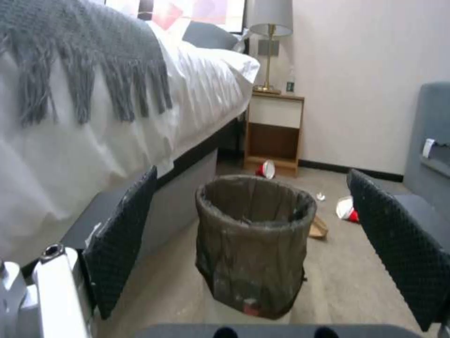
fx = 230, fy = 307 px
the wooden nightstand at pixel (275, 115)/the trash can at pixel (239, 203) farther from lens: wooden nightstand
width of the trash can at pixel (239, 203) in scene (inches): 8.3
